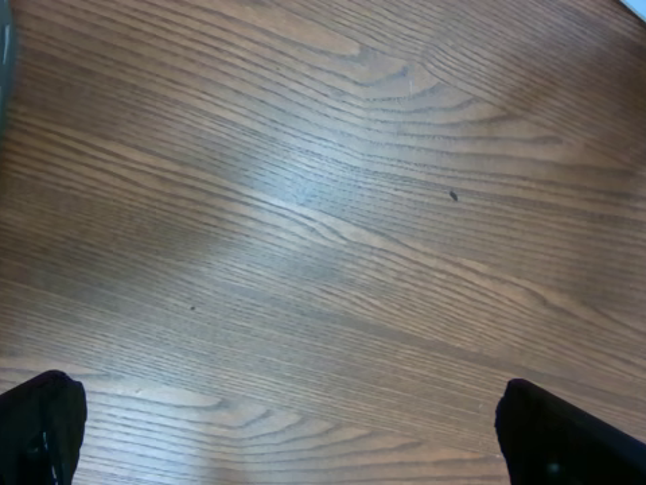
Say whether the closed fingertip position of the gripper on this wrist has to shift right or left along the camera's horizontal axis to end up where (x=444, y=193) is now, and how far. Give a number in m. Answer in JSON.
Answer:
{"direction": "right", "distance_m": 0.103}

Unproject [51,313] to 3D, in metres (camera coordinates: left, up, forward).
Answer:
(0.190, -0.050, 0.290)

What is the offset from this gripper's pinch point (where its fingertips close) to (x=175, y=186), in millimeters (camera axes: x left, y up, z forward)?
(94, 73, 202)

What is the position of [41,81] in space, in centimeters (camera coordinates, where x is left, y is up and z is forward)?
(18.0, 10.3, 26.3)

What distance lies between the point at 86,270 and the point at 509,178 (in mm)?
330

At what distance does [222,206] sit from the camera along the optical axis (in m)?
0.308

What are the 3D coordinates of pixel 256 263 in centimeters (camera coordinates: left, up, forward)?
(5.0, -1.5, 32.2)

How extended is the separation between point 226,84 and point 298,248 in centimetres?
12.6

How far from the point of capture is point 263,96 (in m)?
0.301

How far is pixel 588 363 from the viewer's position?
424mm

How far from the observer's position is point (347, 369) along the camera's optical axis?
1.177ft

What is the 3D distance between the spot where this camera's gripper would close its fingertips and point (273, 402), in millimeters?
271

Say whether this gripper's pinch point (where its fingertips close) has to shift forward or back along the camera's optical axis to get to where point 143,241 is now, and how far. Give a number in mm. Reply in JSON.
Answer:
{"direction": "forward", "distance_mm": 203}

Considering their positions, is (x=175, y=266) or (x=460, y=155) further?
(x=460, y=155)

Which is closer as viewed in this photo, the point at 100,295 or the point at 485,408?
the point at 100,295

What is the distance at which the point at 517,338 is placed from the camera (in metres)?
0.398

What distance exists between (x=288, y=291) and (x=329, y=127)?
0.125m

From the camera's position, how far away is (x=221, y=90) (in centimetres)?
29.3

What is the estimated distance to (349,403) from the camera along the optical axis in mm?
365

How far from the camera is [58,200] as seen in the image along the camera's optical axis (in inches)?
10.95

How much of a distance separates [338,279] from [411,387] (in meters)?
0.119

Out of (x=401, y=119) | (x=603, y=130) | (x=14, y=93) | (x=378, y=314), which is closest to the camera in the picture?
(x=14, y=93)

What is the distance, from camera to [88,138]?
0.906ft

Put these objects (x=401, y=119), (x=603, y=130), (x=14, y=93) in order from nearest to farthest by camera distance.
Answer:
1. (x=14, y=93)
2. (x=401, y=119)
3. (x=603, y=130)

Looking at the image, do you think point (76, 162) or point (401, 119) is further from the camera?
point (401, 119)

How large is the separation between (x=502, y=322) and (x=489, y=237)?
78mm

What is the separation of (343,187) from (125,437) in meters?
0.252
